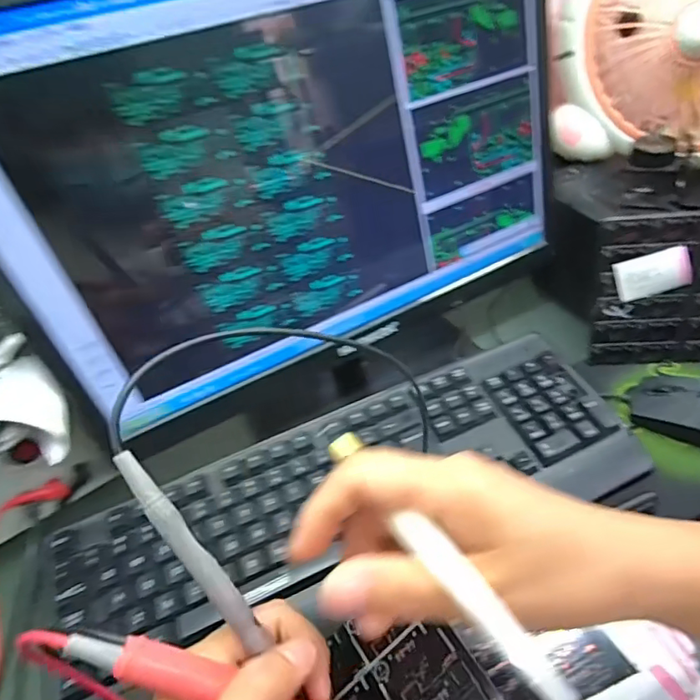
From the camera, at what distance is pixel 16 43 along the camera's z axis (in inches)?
11.76

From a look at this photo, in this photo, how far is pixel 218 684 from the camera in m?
0.213

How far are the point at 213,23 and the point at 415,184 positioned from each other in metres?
0.177

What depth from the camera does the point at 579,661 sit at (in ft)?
0.926

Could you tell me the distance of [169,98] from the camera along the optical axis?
340mm

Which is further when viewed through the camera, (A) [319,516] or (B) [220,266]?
(B) [220,266]

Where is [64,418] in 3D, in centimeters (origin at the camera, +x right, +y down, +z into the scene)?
(-18.9, 4.6, 38.0)

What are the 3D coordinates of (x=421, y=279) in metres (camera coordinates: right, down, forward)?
(0.066, -0.063, 0.473)

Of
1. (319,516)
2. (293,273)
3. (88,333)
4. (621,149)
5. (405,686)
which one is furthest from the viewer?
(621,149)

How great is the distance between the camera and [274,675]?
0.204 m

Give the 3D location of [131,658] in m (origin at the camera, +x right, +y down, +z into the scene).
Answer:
(-0.081, 0.117, 0.210)

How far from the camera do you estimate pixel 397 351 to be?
1.849 feet

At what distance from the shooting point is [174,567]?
38.2 cm

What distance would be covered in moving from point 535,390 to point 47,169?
74.5 centimetres

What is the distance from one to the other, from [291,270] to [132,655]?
27.5cm

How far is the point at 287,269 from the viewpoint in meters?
0.415

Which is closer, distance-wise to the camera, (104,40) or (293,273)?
(104,40)

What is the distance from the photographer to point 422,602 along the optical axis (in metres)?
0.183

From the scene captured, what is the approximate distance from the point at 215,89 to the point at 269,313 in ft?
0.512

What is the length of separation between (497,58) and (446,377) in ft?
0.855

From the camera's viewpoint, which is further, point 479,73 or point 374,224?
point 374,224

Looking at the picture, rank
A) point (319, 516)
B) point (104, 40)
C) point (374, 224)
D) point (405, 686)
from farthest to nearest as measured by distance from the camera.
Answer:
1. point (374, 224)
2. point (104, 40)
3. point (405, 686)
4. point (319, 516)
